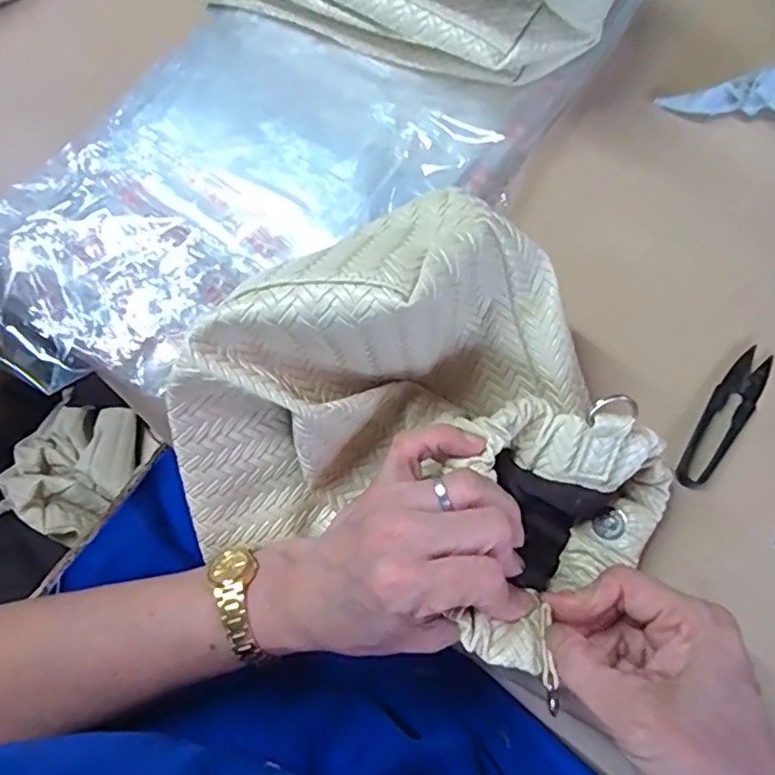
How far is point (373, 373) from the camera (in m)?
0.236
